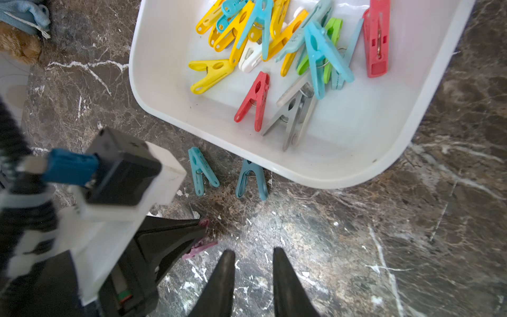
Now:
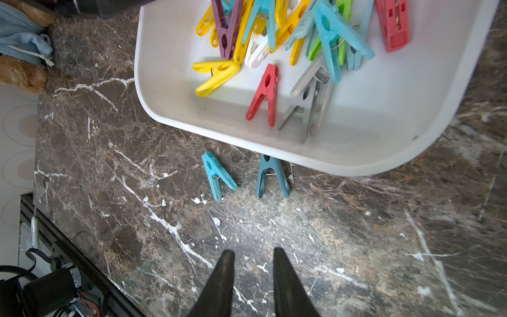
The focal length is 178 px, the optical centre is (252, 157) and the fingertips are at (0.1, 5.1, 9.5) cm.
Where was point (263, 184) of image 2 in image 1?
[243, 184]
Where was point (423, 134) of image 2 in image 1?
[381, 158]
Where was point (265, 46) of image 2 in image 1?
[259, 54]
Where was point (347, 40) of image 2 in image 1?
[331, 62]
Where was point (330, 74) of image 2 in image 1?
[314, 90]
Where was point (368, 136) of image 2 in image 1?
[341, 153]
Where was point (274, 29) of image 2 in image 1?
[268, 40]
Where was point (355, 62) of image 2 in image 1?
[339, 82]
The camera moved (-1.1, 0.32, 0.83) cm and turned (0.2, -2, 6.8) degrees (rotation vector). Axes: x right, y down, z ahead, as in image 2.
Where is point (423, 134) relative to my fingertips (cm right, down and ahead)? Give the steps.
In image 1: (381, 158)
Lens distortion: small
Without the rotation = (381, 158) rotated by (-0.2, 2, -6.8) degrees = (390, 143)
Disparity in x = 390 − 423 = -33 px
Pixels from centre = 390 − 252 = 138 px
Depth = (focal length × move right − pixels from centre × move ahead) / disparity = (178 × (-1.1) − 138 × 0.83) / (-33) = (-195.8 − 114.54) / (-33) = -310.34 / (-33) = 9.4 cm
Right of the camera = (x − centre x) × depth / focal length = (423 − 252) × 9.4 / 178 = 9.0 cm
Down from the camera = (y − centre y) × depth / focal length = (134 − 157) × 9.4 / 178 = -1.2 cm
From the fingertips = (right, down, depth) − fingertips = (9.0, -1.2, 9.4) − (0.1, 5.1, 9.5) = (8.9, -6.3, -0.1) cm
Between the fingers? no
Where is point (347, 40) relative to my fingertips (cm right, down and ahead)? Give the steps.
In image 1: (331, 62)
Lens distortion: small
Without the rotation = (331, 62) rotated by (-0.2, 2, -6.8) degrees = (326, 52)
Disparity in x = 326 − 347 = -21 px
Pixels from centre = 326 − 252 = 74 px
Depth = (focal length × move right − pixels from centre × move ahead) / disparity = (178 × (-1.1) − 74 × 0.83) / (-21) = (-195.8 − 61.42) / (-21) = -257.22 / (-21) = 12.2 cm
Right of the camera ≈ 6.5 cm
Down from the camera ≈ -7.5 cm
From the fingertips = (right, down, depth) − fingertips = (6.5, -7.5, 12.2) − (0.1, 5.1, 9.5) = (6.4, -12.6, 2.7) cm
Between the fingers? no
